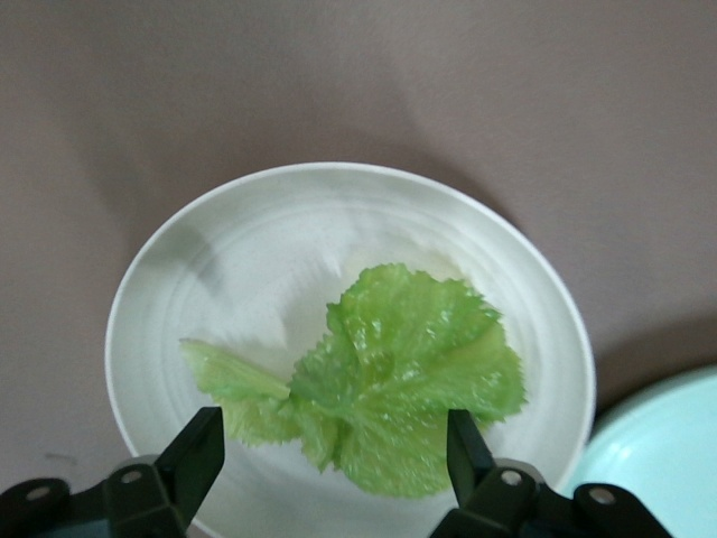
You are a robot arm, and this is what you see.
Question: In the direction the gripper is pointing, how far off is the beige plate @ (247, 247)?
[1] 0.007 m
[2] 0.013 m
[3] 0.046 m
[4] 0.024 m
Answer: 3

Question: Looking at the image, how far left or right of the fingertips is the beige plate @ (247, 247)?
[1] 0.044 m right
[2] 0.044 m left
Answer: 2

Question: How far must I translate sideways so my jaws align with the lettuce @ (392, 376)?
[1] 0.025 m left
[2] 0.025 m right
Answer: 2

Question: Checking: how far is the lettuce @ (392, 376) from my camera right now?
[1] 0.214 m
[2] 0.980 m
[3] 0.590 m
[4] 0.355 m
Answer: 1

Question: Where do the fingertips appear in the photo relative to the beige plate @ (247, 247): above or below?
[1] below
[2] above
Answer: 1

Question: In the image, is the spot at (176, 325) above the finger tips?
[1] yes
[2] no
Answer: 1

